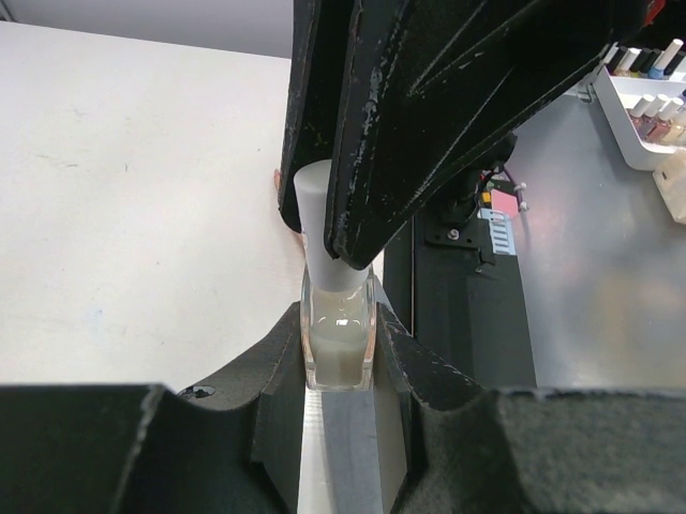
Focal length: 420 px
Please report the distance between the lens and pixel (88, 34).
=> approx. 68.9 centimetres
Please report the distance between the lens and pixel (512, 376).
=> approx. 44.0 centimetres
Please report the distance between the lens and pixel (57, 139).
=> approx. 56.2 centimetres
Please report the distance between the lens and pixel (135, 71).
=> approx. 64.8 centimetres
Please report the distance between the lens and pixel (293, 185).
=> approx. 10.4 centimetres
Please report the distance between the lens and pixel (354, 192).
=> approx. 8.7 centimetres
